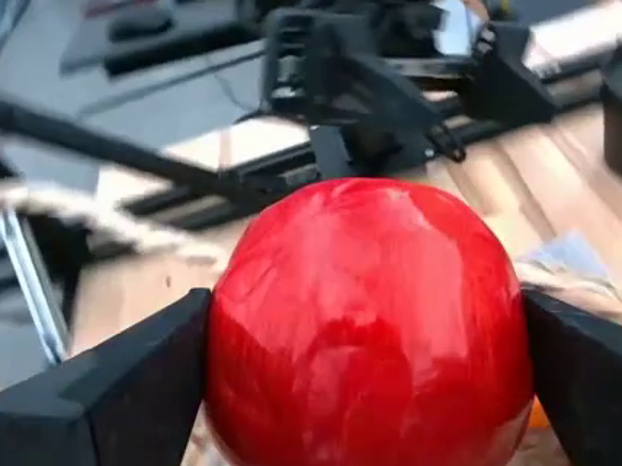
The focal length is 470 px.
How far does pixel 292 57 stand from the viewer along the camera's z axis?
0.248m

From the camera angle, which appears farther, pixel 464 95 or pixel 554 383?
pixel 464 95

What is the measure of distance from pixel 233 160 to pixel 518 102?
39.7 centimetres

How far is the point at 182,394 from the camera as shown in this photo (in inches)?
3.46

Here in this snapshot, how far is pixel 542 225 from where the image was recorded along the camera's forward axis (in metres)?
0.429

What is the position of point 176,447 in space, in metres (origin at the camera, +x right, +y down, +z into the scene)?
(-0.024, 0.039, 0.086)

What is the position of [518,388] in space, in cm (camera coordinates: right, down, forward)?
(4.1, 3.0, 9.0)

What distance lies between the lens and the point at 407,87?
0.215m

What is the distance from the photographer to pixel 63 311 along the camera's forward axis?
49.8 centimetres

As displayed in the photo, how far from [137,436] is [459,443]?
0.055m

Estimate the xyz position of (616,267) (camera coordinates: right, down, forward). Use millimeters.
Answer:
(257, 29, 384)

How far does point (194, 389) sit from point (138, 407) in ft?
0.069

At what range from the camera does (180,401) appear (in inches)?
3.44

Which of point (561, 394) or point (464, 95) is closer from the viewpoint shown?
point (561, 394)

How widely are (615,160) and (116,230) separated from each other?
44.6 cm

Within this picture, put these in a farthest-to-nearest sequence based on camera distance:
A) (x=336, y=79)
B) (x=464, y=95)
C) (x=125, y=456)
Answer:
(x=464, y=95)
(x=336, y=79)
(x=125, y=456)

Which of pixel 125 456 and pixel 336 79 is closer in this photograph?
pixel 125 456

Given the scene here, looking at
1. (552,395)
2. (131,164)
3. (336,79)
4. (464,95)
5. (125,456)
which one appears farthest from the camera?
(131,164)

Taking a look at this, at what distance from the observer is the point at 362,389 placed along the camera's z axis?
0.266 feet

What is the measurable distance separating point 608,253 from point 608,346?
0.382m

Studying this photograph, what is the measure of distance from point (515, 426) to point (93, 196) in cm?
63.3

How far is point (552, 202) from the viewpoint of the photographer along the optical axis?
1.451 feet

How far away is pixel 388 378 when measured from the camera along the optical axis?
0.081 metres
